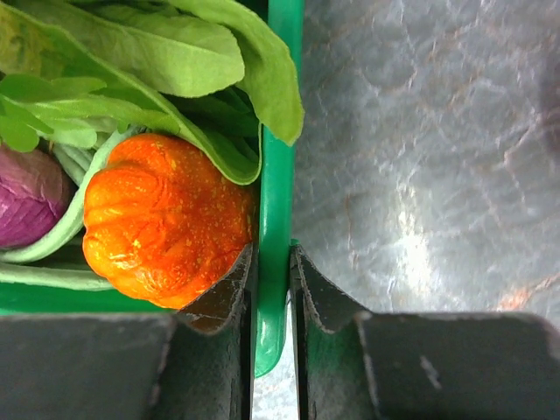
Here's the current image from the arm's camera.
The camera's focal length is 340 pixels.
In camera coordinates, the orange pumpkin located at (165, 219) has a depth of 13.3 cm.
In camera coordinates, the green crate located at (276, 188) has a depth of 13.0 cm.
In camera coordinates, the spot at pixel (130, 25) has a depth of 12.6 cm.
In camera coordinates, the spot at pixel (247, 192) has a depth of 15.7 cm.
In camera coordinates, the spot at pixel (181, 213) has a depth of 13.6 cm.
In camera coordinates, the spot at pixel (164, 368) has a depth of 3.4 cm.
